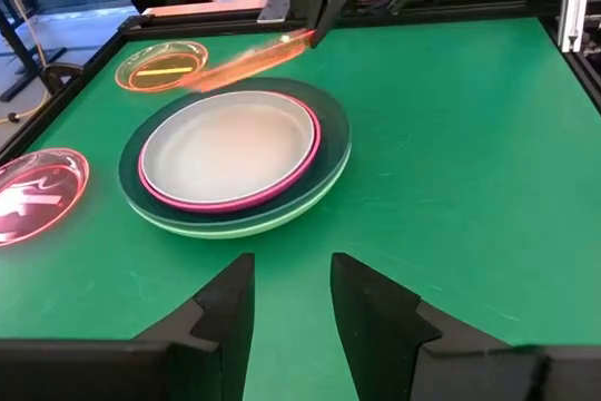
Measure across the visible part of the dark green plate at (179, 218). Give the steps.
Actual size ≈ 23.4 cm
Edge pixels: (122, 185), (349, 127)
Size in pixels = √((349 − 122)² + (185 − 127)²) = 234 px
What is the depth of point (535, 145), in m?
0.372
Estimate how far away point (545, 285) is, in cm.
27.6
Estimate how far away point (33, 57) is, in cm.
289.1
